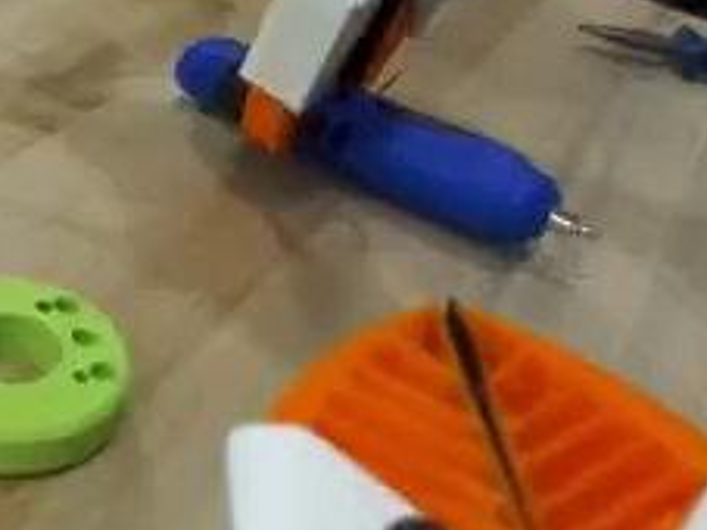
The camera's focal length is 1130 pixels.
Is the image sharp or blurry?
Blurry, with soft edges
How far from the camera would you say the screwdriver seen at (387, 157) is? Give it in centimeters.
55.8 cm
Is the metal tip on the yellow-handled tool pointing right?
It points right, but the handle is blue.
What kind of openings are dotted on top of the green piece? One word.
holes
